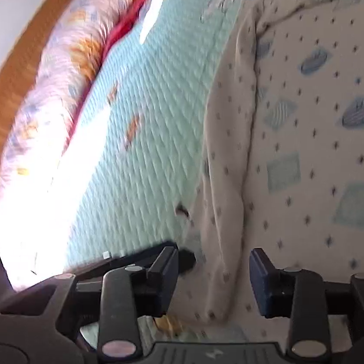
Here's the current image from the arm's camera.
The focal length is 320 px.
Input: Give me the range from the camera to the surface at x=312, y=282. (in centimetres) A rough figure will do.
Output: 9 centimetres
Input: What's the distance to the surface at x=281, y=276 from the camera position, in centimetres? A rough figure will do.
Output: 10 centimetres
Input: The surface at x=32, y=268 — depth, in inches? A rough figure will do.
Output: 43 inches
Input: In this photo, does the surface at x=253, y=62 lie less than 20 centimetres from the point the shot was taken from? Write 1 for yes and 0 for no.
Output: 0
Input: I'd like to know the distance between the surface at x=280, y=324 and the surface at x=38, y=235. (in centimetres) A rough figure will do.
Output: 111 centimetres
